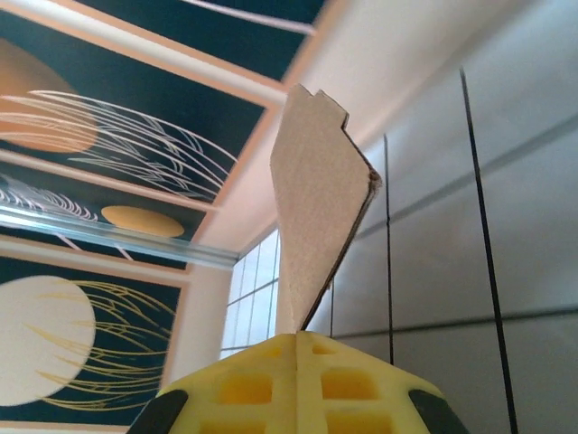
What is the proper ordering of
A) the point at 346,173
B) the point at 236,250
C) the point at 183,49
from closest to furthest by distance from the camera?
the point at 346,173 < the point at 183,49 < the point at 236,250

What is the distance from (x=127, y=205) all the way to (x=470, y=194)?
2.144 feet

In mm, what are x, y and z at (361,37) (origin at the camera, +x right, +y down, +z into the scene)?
(65, -163, 315)

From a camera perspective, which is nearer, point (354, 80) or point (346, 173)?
point (346, 173)

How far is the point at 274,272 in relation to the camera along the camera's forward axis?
595 mm

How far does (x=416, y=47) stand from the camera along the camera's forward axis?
0.32 meters

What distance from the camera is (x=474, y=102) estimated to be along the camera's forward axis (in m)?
0.27

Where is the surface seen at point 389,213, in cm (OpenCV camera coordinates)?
(9.5, -0.7, 33.5)

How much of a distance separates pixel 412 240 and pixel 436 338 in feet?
0.27

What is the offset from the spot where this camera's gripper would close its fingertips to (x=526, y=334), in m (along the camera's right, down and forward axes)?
(0.127, 0.028, 0.099)

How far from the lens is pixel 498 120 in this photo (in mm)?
243

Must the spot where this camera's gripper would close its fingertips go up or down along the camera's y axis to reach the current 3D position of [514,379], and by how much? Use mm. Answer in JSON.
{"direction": "down", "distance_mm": 52}

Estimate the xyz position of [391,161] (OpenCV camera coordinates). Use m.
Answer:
(0.101, -0.059, 0.352)

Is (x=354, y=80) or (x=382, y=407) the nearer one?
(x=382, y=407)

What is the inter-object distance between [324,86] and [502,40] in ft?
0.54

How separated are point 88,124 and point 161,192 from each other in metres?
0.19

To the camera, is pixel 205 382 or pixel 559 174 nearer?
pixel 205 382

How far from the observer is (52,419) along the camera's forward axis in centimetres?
70.6

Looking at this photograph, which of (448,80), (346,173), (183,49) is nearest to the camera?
(346,173)

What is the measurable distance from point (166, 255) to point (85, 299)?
0.655 ft

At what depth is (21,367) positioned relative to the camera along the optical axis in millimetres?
717

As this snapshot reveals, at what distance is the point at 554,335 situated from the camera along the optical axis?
7.04 inches

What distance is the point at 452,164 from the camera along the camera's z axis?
0.898ft

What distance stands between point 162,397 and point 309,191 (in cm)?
7.0

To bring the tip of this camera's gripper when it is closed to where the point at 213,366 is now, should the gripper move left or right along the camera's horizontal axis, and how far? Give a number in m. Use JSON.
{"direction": "left", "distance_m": 0.017}

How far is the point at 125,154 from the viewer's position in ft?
1.77

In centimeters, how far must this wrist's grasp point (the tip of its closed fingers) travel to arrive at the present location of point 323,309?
32.6
